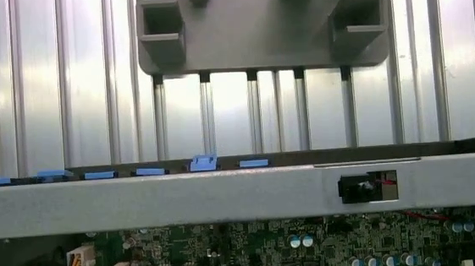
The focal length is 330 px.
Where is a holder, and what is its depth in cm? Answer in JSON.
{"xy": [262, 19], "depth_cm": 27.8}
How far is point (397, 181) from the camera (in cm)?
10.9
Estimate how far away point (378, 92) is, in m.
0.281
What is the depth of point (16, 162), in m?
0.270
